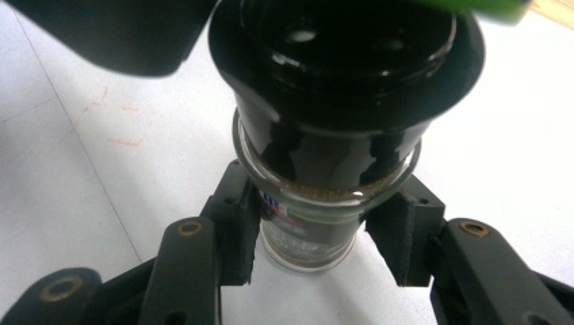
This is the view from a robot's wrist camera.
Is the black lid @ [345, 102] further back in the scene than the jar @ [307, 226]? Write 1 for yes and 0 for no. 0
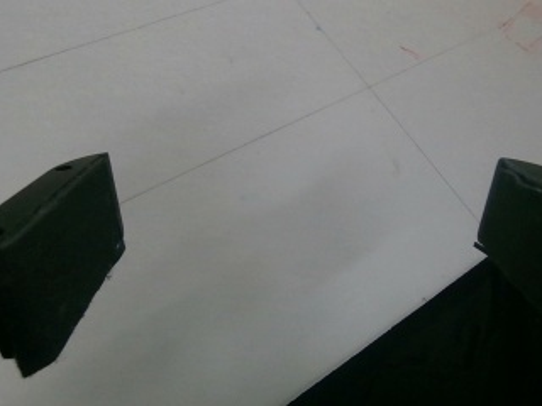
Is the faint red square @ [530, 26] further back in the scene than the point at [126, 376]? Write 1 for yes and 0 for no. 1
